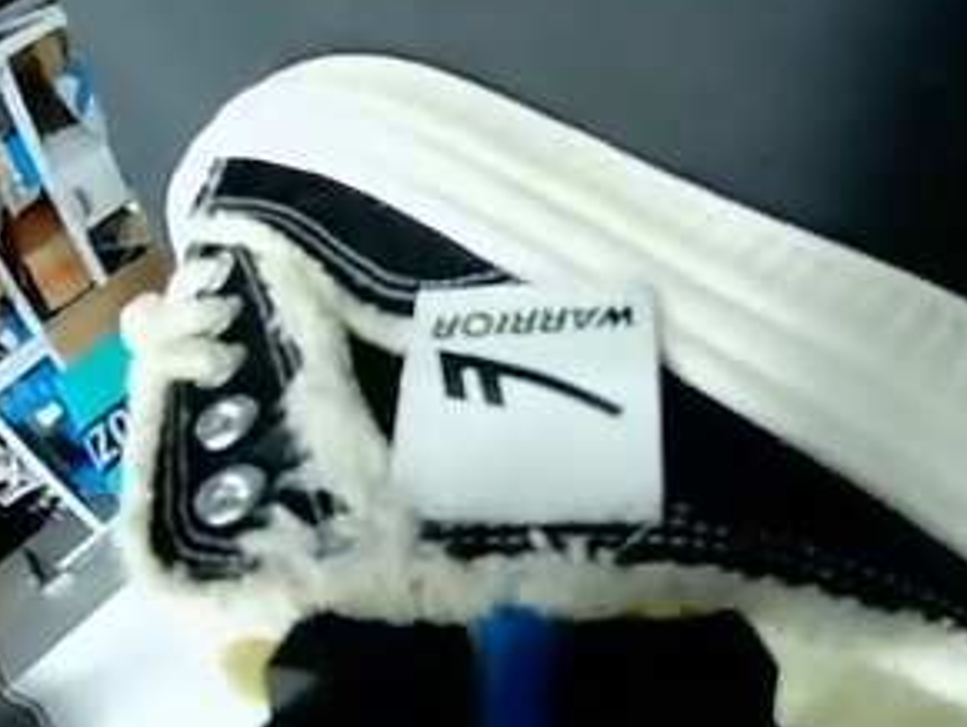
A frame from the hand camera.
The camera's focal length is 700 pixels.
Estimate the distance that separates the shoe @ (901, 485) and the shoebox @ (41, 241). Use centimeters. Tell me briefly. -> The straight-line distance between the shoe @ (901, 485) and the shoebox @ (41, 241) is 301.6 cm.
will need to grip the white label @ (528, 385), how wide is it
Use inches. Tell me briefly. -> The real width of the white label @ (528, 385) is roughly 1.4 in.
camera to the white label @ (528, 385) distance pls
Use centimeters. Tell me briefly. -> The range from the camera to the white label @ (528, 385) is 9.6 cm.
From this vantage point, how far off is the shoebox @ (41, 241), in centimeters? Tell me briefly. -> The depth of the shoebox @ (41, 241) is 236.9 cm.
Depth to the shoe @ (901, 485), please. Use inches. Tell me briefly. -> Looking through the camera, the shoe @ (901, 485) is about 3.2 in away.
